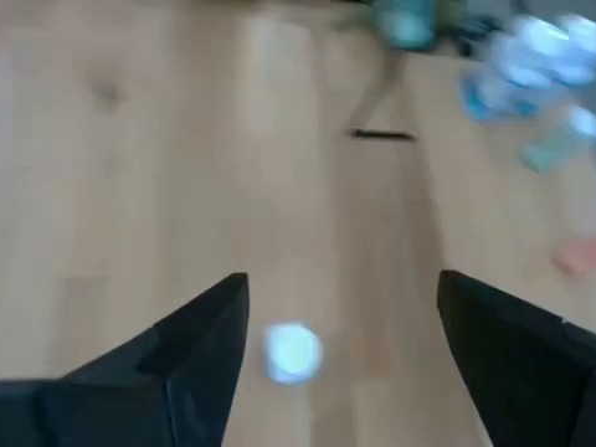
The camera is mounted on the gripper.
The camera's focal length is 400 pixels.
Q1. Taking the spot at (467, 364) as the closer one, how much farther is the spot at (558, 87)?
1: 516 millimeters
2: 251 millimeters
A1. 2: 251 millimeters

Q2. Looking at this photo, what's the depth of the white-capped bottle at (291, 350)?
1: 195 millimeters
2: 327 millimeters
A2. 2: 327 millimeters

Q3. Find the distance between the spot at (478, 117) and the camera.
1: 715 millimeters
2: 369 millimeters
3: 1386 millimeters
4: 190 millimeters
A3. 2: 369 millimeters

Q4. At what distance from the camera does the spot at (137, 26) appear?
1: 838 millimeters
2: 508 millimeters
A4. 2: 508 millimeters

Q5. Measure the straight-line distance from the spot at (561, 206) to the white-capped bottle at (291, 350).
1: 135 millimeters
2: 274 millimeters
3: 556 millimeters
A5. 2: 274 millimeters

